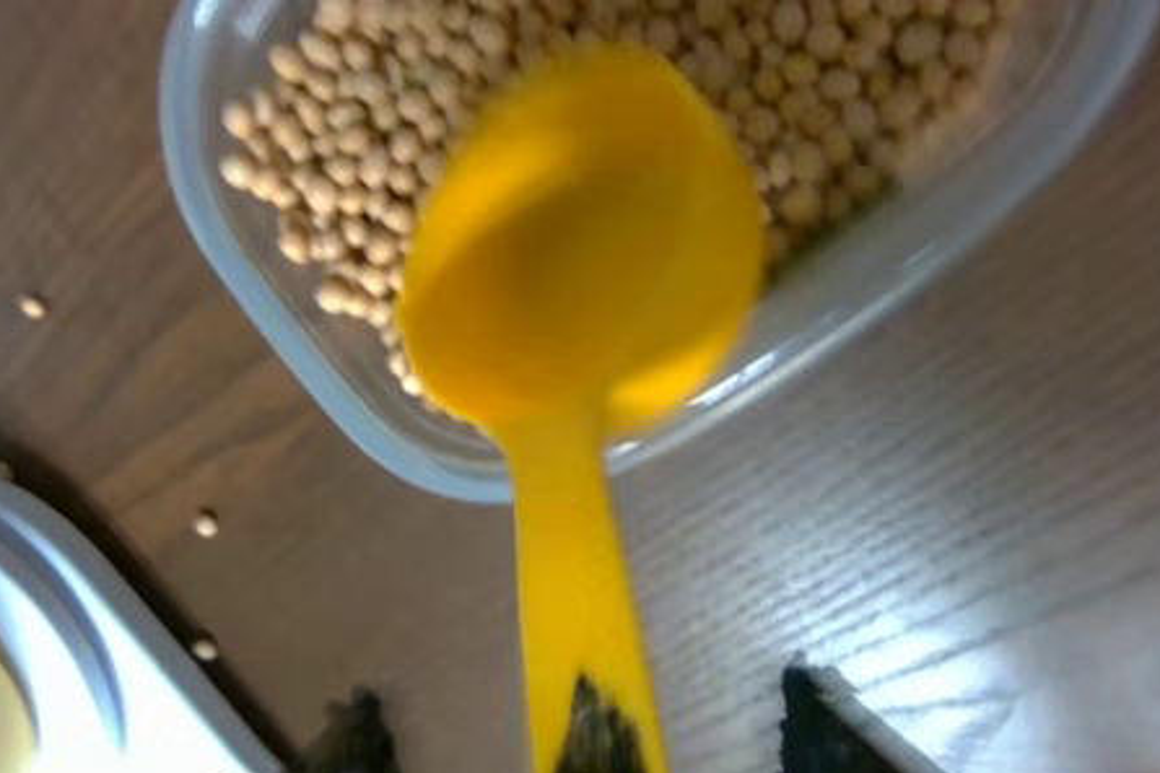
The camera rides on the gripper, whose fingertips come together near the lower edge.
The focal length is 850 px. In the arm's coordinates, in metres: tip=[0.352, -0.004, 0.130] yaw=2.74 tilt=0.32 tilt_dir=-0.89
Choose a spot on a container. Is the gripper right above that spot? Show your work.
Container: at (1080, 37)
Spot straight below the gripper: (713, 452)
Error right in the image ≈ 0.057 m
Error up in the image ≈ 0.086 m
Image right, in the arm's axes = (cos(yaw), sin(yaw)) = (cos(2.74), sin(2.74)) = (-0.920, 0.391)
Image up, in the arm's axes = (-sin(yaw), cos(yaw)) = (-0.391, -0.920)
Move = error right × image right + error up × image up = 0.057 × (-0.920, 0.391) + 0.086 × (-0.391, -0.920) = (-0.086, -0.057) m
Goal = tip + move = (0.352, -0.004) + (-0.086, -0.057) = (0.266, -0.061) m
Length of the move = √((-0.086)² + (-0.057)²) = 0.103 m
Lined up (within 0.02 m)? 0.103 ≥ 0.02, so no
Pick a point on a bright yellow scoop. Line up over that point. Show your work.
Bright yellow scoop: at (608, 312)
Spot straight below the gripper: (713, 452)
Error right in the image ≈ -0.002 m
Error up in the image ≈ 0.049 m
Image right, in the arm's axes = (cos(yaw), sin(yaw)) = (cos(2.74), sin(2.74)) = (-0.920, 0.391)
Image up, in the arm's axes = (-sin(yaw), cos(yaw)) = (-0.391, -0.920)
Move = error right × image right + error up × image up = -0.002 × (-0.920, 0.391) + 0.049 × (-0.391, -0.920) = (-0.017, -0.046) m
Goal = tip + move = (0.352, -0.004) + (-0.017, -0.046) = (0.335, -0.050) m
Length of the move = √((-0.017)² + (-0.046)²) = 0.049 m
Lined up to begin with (within 0.02 m)? 0.049 ≥ 0.02, so no
